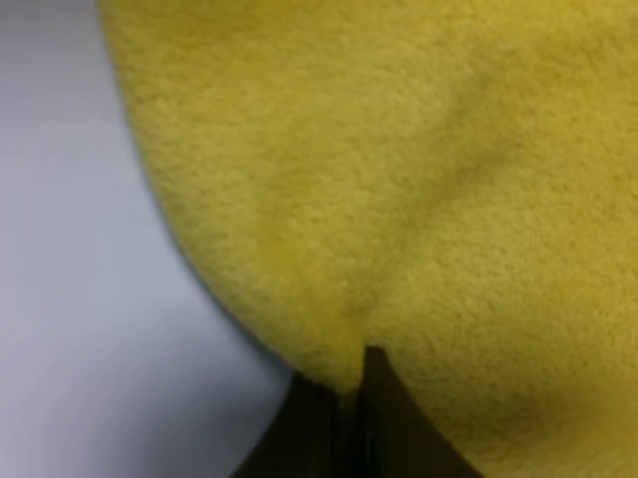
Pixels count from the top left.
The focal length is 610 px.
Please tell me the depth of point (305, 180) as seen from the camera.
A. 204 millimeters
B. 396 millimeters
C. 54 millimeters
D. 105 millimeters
D
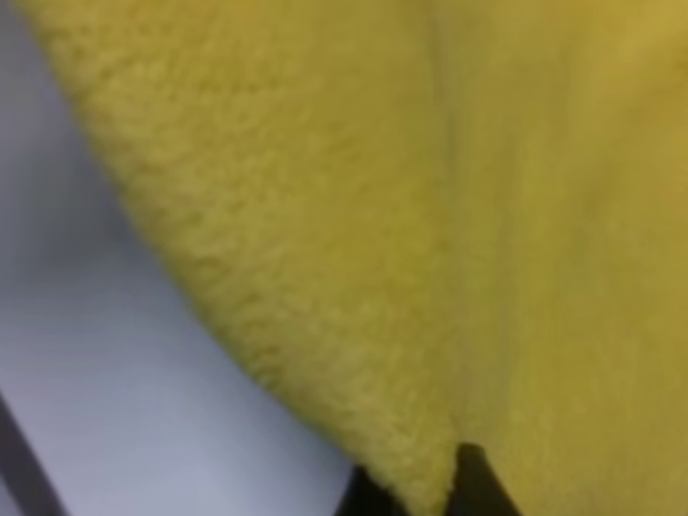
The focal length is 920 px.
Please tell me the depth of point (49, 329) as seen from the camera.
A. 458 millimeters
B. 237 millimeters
B
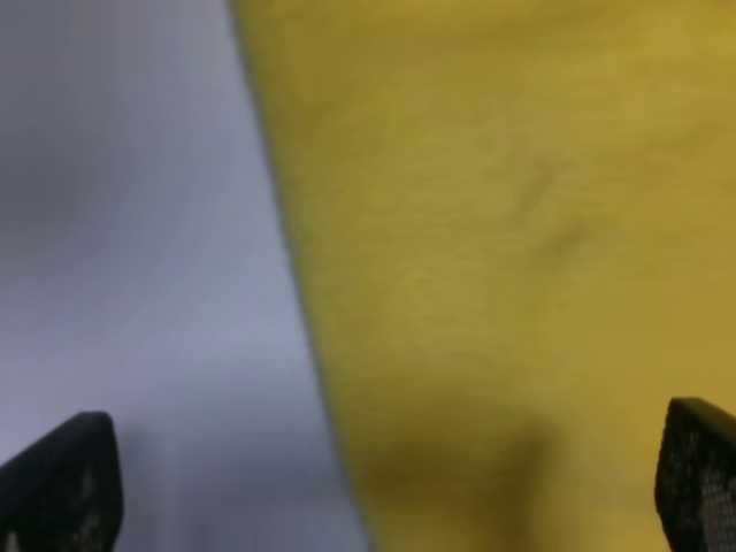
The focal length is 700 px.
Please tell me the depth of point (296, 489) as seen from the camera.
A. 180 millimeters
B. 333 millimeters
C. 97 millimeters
A
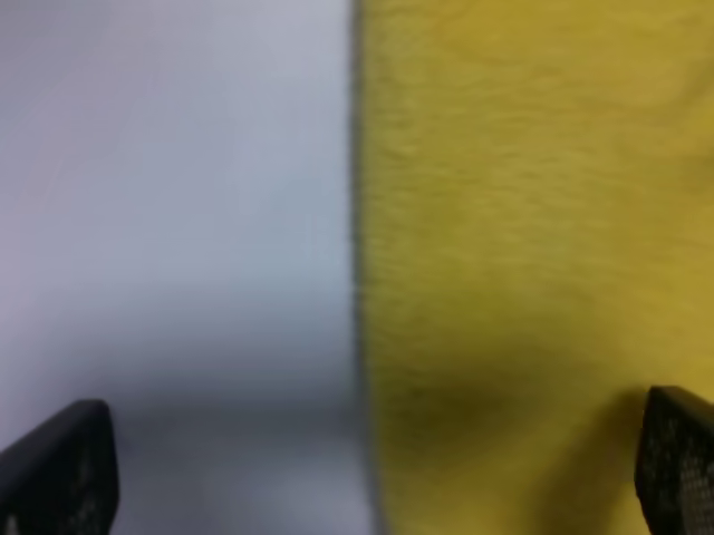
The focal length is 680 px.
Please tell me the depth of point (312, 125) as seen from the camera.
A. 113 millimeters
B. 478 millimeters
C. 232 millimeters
A
